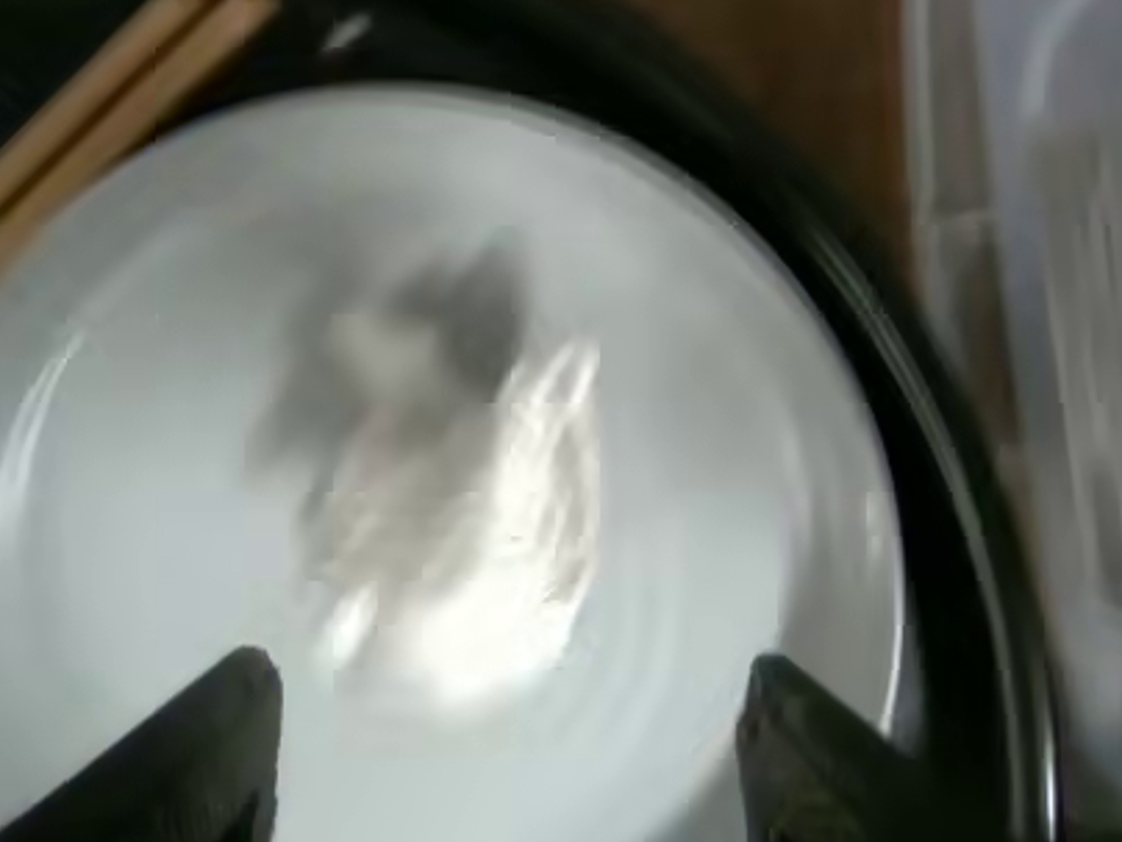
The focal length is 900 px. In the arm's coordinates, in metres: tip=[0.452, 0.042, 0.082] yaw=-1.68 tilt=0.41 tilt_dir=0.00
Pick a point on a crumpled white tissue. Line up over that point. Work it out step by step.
Crumpled white tissue: at (456, 471)
Where the gripper would land: (524, 536)
Offset right in the image ~ -0.013 m
Offset up in the image ~ 0.013 m
Image right, in the arm's axes = (cos(yaw), sin(yaw)) = (cos(-1.68), sin(-1.68)) = (-0.109, -0.994)
Image up, in the arm's axes = (-sin(yaw), cos(yaw)) = (0.994, -0.109)
Move = offset right * image right + offset up * image up = -0.013 * (-0.109, -0.994) + 0.013 * (0.994, -0.109) = (0.014, 0.012) m
New position = tip + move = (0.452, 0.042) + (0.014, 0.012) = (0.466, 0.054) m
Length of the move = sqrt(0.014**2 + 0.012**2) = 0.018 m
Lined up to begin with (within 0.02 m)? 0.018 < 0.02, so yes
